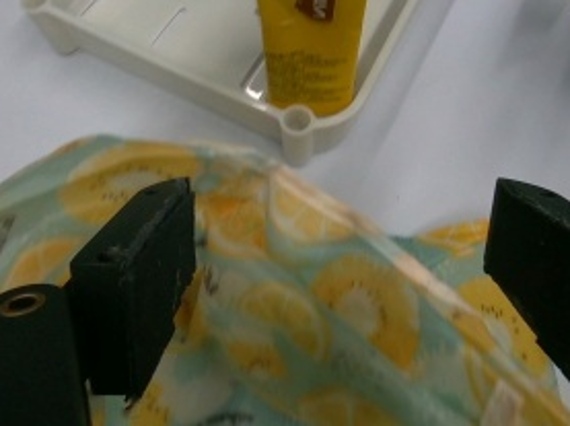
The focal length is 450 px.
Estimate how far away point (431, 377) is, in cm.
13.5
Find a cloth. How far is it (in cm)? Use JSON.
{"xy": [278, 293], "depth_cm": 14.5}
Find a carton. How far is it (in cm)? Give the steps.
Position in the image: (309, 19)
Opposite edges: (262, 24), (363, 24)
Span in the image = 363 - 262 = 101 px
Real span ~ 3.9 cm
Distance from the camera = focal length * real span / span in the image = 450 * 3.9 / 101 = 17.4 cm
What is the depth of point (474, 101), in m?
0.258
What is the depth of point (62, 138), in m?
0.249
